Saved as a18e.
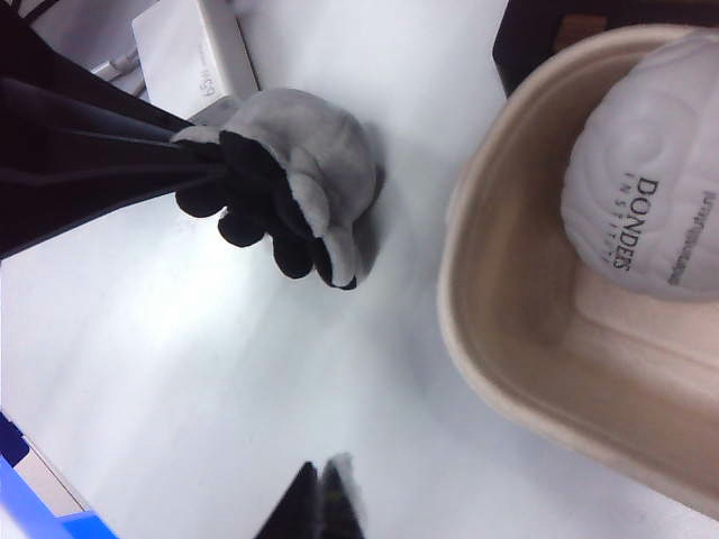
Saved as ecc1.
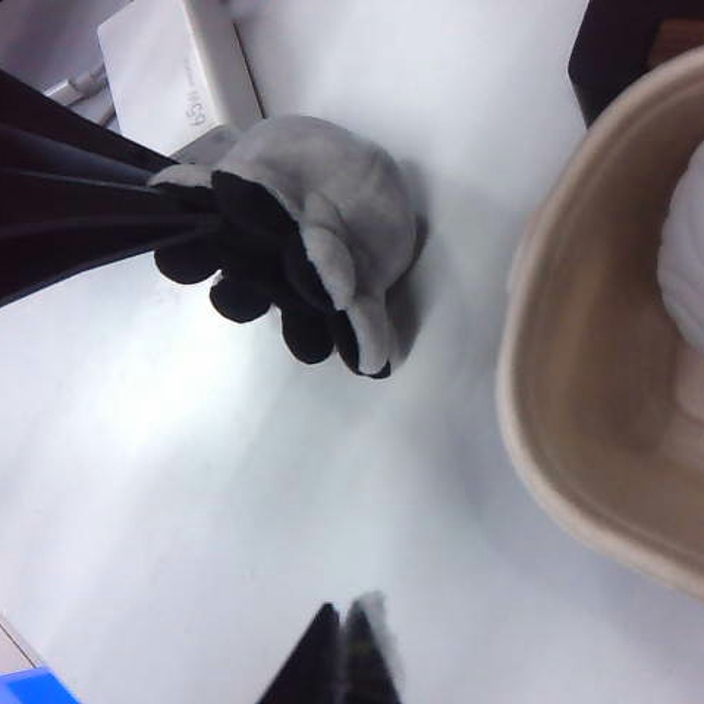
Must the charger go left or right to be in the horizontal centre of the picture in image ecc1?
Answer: right
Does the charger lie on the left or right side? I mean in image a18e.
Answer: left
